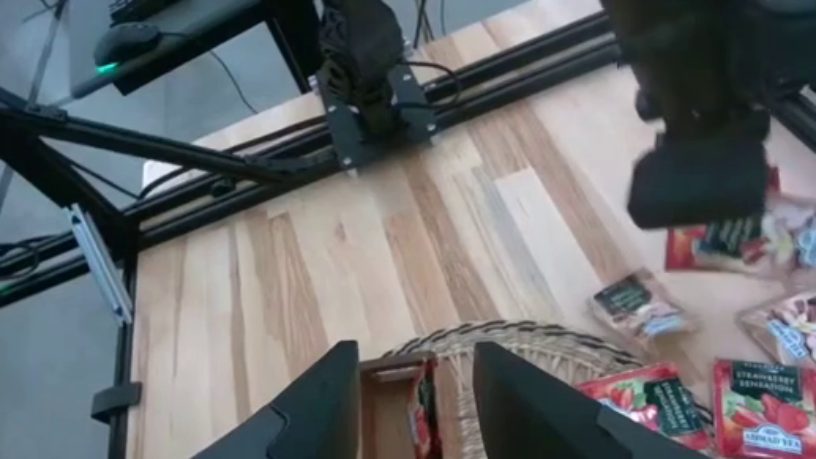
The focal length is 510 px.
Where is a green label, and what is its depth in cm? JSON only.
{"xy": [666, 393], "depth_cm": 39.1}
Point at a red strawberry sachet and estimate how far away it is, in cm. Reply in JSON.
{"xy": [767, 395], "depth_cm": 37.1}
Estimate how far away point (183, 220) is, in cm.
66.8
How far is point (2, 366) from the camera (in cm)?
180.5
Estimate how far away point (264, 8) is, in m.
0.879
